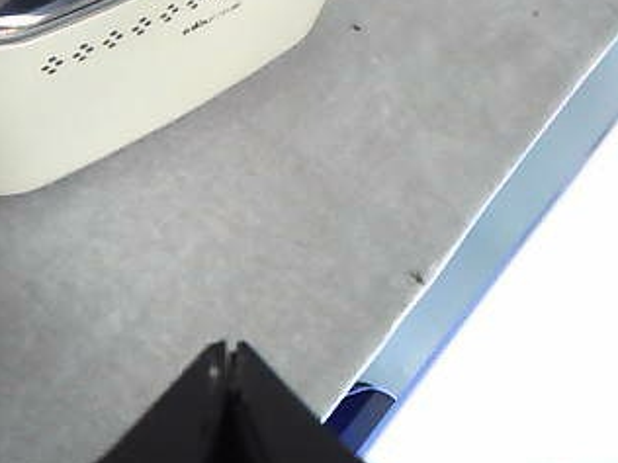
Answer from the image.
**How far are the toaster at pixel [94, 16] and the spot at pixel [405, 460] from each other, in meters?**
0.285

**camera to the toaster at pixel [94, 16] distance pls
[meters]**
0.316

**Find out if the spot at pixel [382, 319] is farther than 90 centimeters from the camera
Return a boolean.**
false

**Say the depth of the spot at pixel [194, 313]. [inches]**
18.4

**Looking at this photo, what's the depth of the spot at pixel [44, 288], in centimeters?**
44.9

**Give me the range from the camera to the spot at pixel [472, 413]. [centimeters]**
49.6

